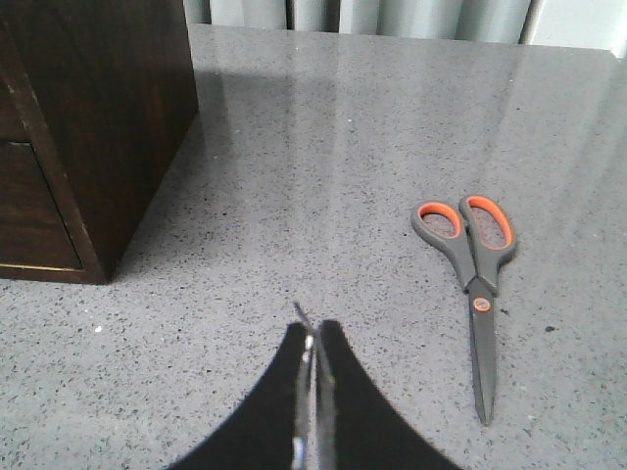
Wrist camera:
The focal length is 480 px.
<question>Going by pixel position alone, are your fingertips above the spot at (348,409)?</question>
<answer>Yes</answer>
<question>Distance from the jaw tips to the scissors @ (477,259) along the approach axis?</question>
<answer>Approx. 21.8 centimeters</answer>
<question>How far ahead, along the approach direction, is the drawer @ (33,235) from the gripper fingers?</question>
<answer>Approx. 18.7 centimeters</answer>
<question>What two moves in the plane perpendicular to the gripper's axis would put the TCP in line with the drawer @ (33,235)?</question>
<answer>Left by 17.6 centimeters, down by 4.2 centimeters</answer>
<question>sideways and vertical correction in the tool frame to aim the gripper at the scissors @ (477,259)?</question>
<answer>Right by 11.9 centimeters, down by 7.6 centimeters</answer>
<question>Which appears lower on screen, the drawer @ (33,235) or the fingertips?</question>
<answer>The fingertips</answer>
